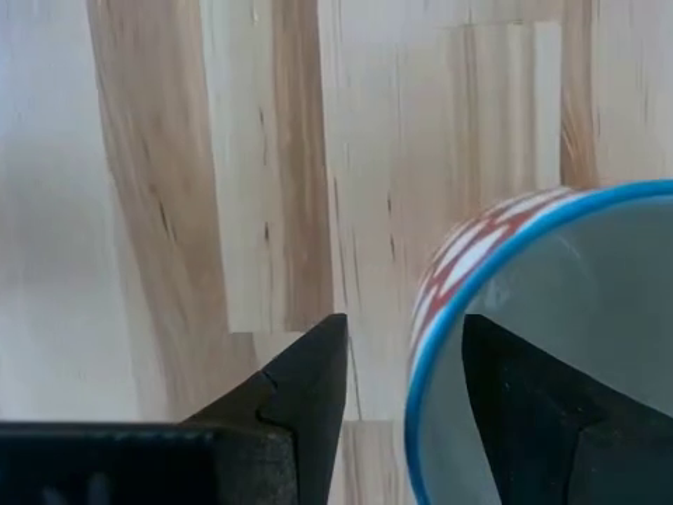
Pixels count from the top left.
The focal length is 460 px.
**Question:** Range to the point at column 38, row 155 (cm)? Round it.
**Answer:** ~19 cm.

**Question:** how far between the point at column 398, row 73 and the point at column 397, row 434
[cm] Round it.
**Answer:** ~14 cm.

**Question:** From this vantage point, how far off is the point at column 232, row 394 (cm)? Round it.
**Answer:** ~7 cm.

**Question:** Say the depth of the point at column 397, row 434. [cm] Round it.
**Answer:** ~19 cm.

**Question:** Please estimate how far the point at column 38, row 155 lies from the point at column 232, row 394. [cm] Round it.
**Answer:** ~17 cm.

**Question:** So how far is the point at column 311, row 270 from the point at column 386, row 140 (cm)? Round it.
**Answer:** ~6 cm.

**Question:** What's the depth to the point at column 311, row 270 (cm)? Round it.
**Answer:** ~18 cm.

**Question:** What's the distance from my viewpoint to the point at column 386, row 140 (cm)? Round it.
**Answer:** ~17 cm.

